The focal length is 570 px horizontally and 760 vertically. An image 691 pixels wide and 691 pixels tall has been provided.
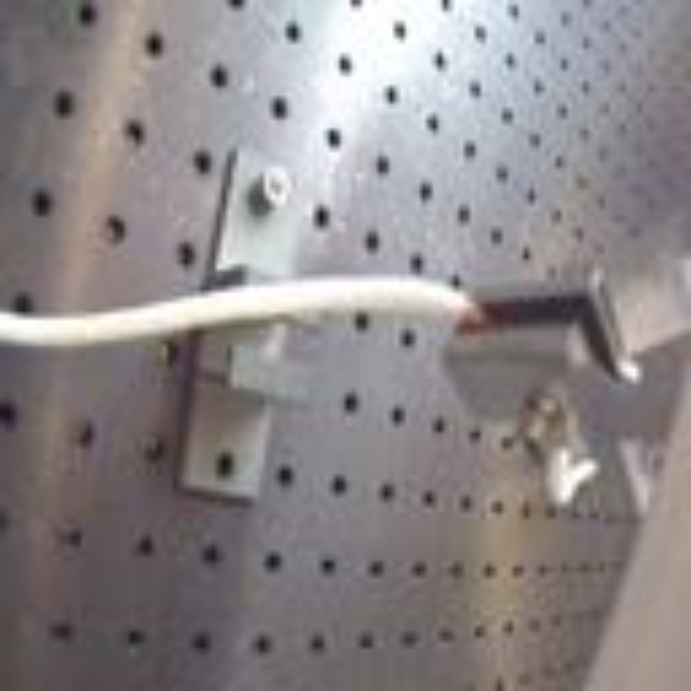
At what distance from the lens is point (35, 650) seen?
0.489 feet

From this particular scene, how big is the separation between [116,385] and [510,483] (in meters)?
0.194

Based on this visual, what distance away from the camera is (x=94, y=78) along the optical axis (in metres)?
0.158

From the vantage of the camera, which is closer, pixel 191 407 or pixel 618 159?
pixel 191 407

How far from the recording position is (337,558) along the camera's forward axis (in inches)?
8.48

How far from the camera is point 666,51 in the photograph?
1.316 ft

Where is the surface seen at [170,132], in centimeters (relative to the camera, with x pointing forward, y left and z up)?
(17.3, 5.9, 5.3)

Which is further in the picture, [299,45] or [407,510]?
[407,510]

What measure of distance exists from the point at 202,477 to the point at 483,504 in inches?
5.65

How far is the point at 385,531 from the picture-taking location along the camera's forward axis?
0.230m

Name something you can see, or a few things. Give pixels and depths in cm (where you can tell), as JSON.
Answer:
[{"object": "cable", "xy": [164, 321]}, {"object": "fixture", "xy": [245, 364], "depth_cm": 16.1}]

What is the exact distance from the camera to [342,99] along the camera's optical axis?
213mm

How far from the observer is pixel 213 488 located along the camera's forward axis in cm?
18.0

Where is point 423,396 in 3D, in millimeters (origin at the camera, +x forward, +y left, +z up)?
(240, -31, -15)

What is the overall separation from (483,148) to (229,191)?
13.4 cm

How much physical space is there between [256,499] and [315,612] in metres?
0.045

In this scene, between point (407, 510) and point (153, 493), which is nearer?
point (153, 493)

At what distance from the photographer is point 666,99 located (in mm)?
396
